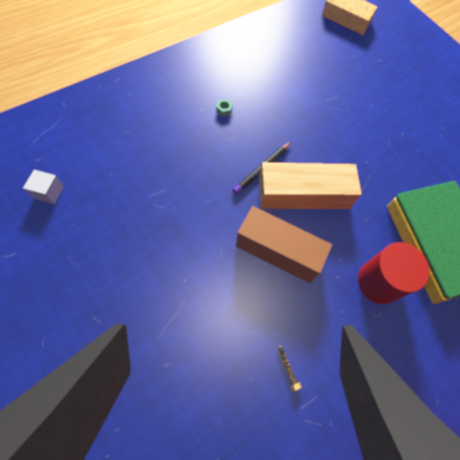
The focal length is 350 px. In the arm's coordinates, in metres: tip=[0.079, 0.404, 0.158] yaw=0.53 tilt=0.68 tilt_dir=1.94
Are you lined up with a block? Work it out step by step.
Block: at (283, 244)
Spot straight below the gripper: (223, 368)
Offset right in the picture ~ 0.045 m
Offset up in the picture ~ 0.097 m
Picture right, in the arm's axes = (cos(yaw), sin(yaw)) = (cos(0.53), sin(0.53)) = (0.863, 0.506)
Picture up, in the arm's axes = (-sin(yaw), cos(yaw)) = (-0.506, 0.863)
Move = offset right * picture right + offset up * picture up = 0.045 * (0.863, 0.506) + 0.097 * (-0.506, 0.863) = (-0.010, 0.106) m
Target = tip + move = (0.079, 0.404) + (-0.010, 0.106) = (0.069, 0.510) m
Distance to move = sqrt((-0.010)**2 + 0.106**2) = 0.106 m
Lined up (within 0.02 m)? 0.106 >= 0.02, so no
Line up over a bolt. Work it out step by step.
Bolt: at (289, 372)
Spot straight below the gripper: (223, 368)
Offset right in the picture ~ 0.054 m
Offset up in the picture ~ -0.003 m
Picture right, in the arm's axes = (cos(yaw), sin(yaw)) = (cos(0.53), sin(0.53)) = (0.863, 0.506)
Picture up, in the arm's axes = (-sin(yaw), cos(yaw)) = (-0.506, 0.863)
Move = offset right * picture right + offset up * picture up = 0.054 * (0.863, 0.506) + (-0.003) * (-0.506, 0.863) = (0.048, 0.025) m
Target = tip + move = (0.079, 0.404) + (0.048, 0.025) = (0.127, 0.429) m
Distance to move = sqrt(0.048**2 + 0.025**2) = 0.054 m
Already lined up (within 0.02 m)? 0.054 >= 0.02, so no
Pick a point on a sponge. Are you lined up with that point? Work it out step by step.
Sponge: at (448, 241)
Spot straight below the gripper: (223, 368)
Offset right in the picture ~ 0.204 m
Offset up in the picture ~ 0.112 m
Picture right, in the arm's axes = (cos(yaw), sin(yaw)) = (cos(0.53), sin(0.53)) = (0.863, 0.506)
Picture up, in the arm's axes = (-sin(yaw), cos(yaw)) = (-0.506, 0.863)
Move = offset right * picture right + offset up * picture up = 0.204 * (0.863, 0.506) + 0.112 * (-0.506, 0.863) = (0.119, 0.200) m
Target = tip + move = (0.079, 0.404) + (0.119, 0.200) = (0.198, 0.604) m
Distance to move = sqrt(0.119**2 + 0.200**2) = 0.233 m
Lined up (within 0.02 m)? 0.233 >= 0.02, so no
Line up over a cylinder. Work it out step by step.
Cylinder: at (393, 273)
Spot straight below the gripper: (223, 368)
Offset right in the picture ~ 0.133 m
Offset up in the picture ~ 0.072 m
Picture right, in the arm's axes = (cos(yaw), sin(yaw)) = (cos(0.53), sin(0.53)) = (0.863, 0.506)
Picture up, in the arm's axes = (-sin(yaw), cos(yaw)) = (-0.506, 0.863)
Move = offset right * picture right + offset up * picture up = 0.133 * (0.863, 0.506) + 0.072 * (-0.506, 0.863) = (0.078, 0.129) m
Target = tip + move = (0.079, 0.404) + (0.078, 0.129) = (0.157, 0.533) m
Distance to move = sqrt(0.078**2 + 0.129**2) = 0.151 m
Already lined up (within 0.02 m)? 0.151 >= 0.02, so no
